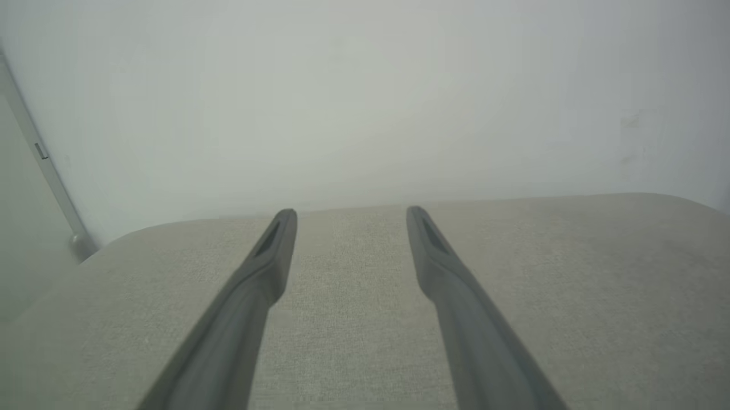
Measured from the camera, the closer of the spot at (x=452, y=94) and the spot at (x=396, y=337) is the spot at (x=396, y=337).
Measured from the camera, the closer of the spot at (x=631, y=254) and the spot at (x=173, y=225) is the spot at (x=631, y=254).
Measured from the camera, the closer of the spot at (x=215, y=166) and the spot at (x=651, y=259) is the spot at (x=651, y=259).
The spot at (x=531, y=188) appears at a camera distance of 71.3 centimeters.
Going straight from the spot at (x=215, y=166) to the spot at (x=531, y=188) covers 77.3 centimeters.
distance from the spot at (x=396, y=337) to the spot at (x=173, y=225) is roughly 43.3 centimeters
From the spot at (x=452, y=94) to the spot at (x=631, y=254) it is 42.0 centimeters.
